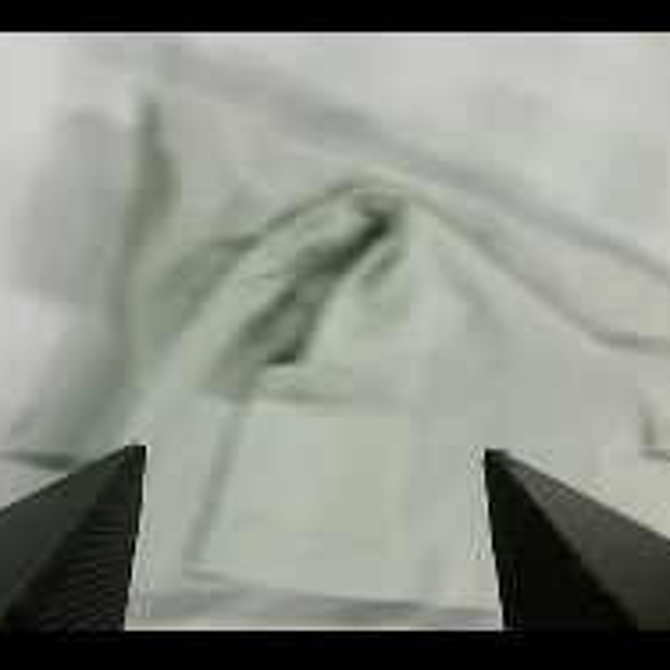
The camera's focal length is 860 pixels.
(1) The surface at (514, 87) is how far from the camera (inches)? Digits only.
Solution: 14.3
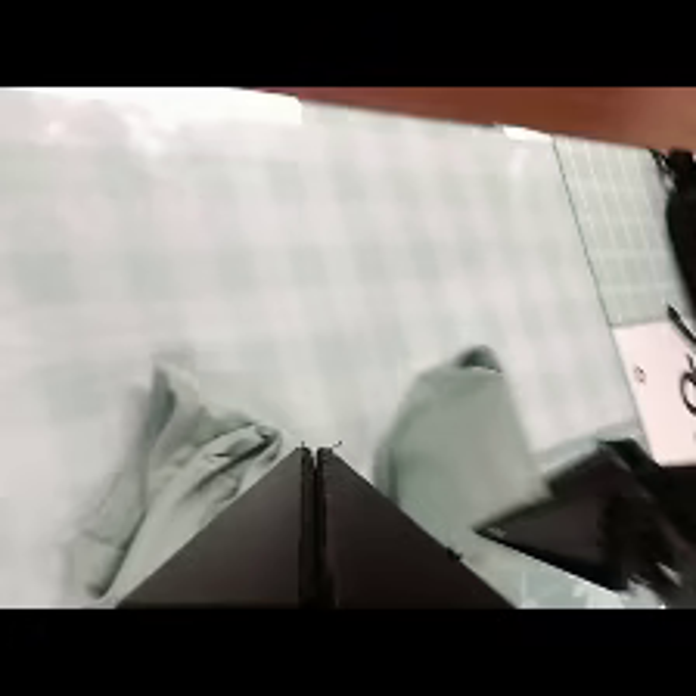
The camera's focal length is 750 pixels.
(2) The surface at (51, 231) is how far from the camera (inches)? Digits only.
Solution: 20.0
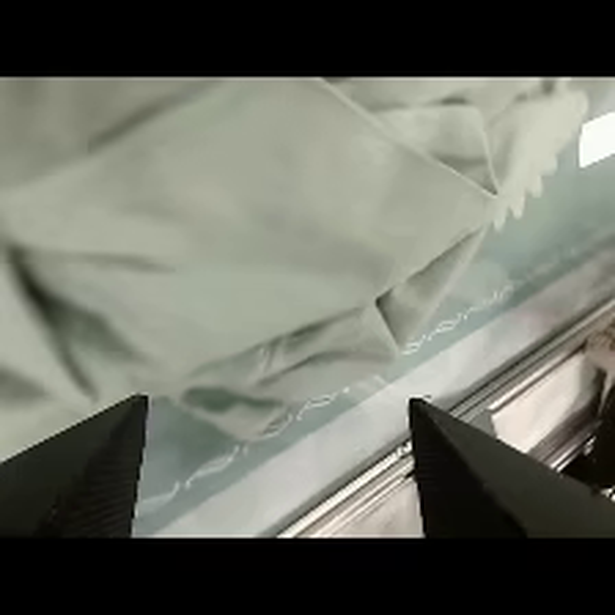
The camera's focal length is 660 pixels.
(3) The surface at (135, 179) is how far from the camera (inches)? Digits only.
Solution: 10.2
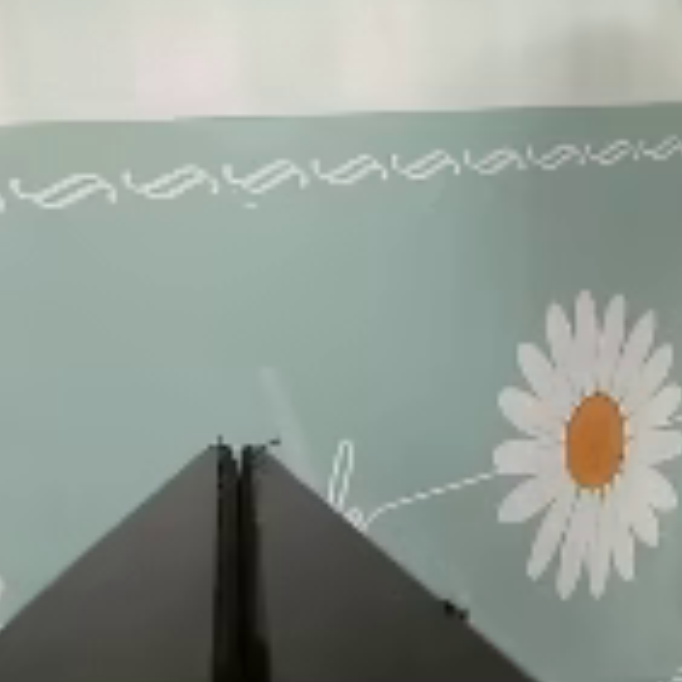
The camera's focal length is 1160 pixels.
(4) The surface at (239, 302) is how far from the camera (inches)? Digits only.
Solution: 14.0
